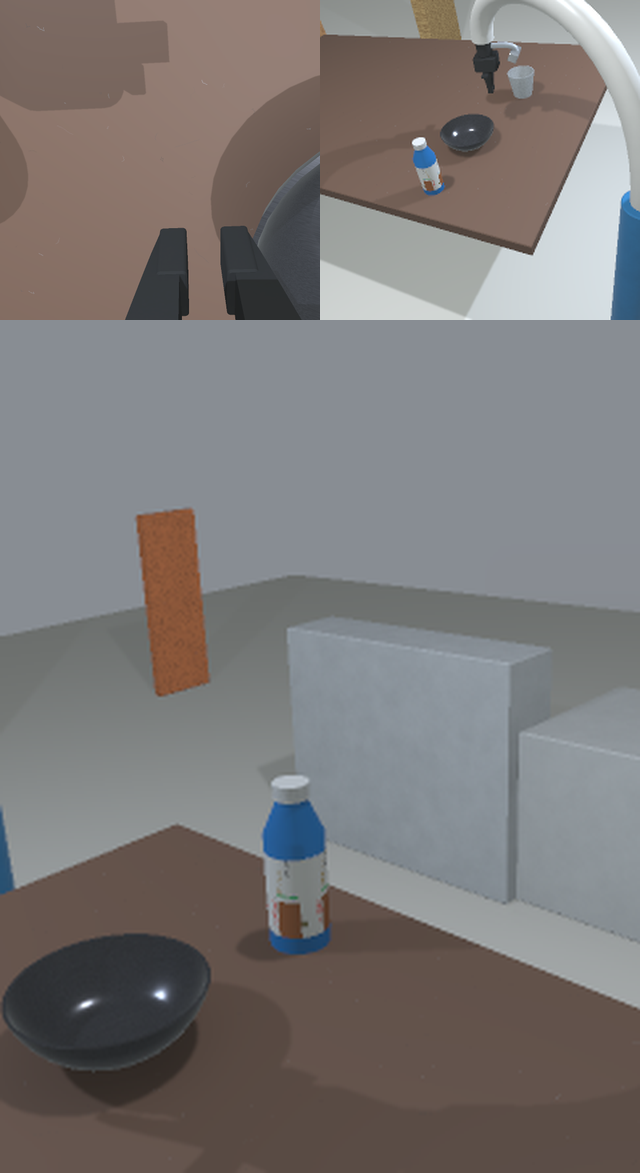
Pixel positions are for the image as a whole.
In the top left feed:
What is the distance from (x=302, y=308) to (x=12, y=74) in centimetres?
20.4

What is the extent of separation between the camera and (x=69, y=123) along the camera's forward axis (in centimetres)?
20.5

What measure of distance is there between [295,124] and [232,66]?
0.151ft

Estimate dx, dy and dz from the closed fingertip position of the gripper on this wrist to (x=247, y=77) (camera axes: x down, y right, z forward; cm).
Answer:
(-6.6, 3.1, 8.1)

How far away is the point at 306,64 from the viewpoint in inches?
7.27

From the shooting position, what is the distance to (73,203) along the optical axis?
8.90 inches

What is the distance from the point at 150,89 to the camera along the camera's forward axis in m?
0.20

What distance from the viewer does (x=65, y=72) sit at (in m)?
0.19

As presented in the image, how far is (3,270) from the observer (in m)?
0.25

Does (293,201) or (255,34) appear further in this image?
(293,201)

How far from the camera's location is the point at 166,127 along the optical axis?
20.3 centimetres

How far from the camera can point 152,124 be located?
203mm

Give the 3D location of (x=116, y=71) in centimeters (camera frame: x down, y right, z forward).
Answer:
(-4.5, -2.2, 19.2)

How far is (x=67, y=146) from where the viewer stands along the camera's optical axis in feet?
0.69

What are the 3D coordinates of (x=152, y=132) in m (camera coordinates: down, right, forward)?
(-0.014, -0.004, 0.205)

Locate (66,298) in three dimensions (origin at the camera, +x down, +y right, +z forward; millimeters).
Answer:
(93, -63, 258)

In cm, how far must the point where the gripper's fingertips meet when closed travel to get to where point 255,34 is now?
11.6

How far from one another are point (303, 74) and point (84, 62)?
0.358 ft

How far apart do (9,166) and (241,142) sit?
130 mm

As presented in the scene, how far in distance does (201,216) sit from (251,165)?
4.3cm

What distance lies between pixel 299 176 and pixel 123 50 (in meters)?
0.10
